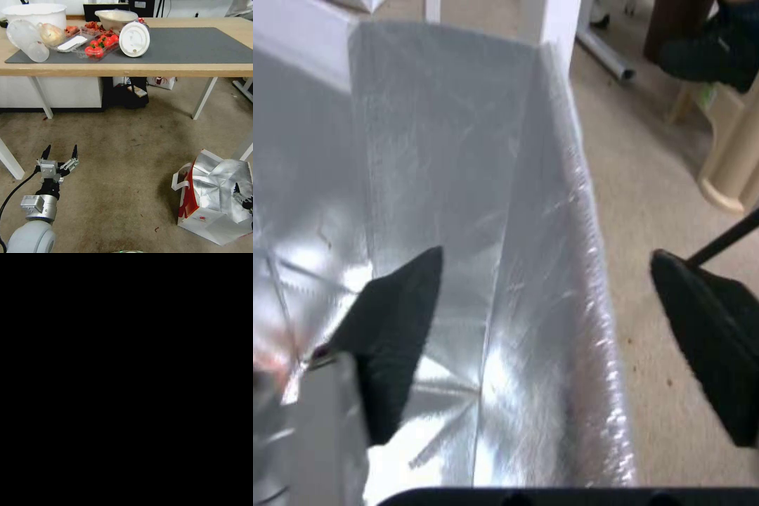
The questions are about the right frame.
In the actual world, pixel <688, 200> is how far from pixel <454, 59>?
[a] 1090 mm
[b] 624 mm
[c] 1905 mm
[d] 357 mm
[b] 624 mm
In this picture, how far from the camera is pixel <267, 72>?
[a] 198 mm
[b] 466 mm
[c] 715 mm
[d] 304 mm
[a] 198 mm
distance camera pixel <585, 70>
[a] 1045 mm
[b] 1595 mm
[a] 1045 mm
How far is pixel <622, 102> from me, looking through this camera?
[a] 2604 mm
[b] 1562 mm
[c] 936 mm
[c] 936 mm
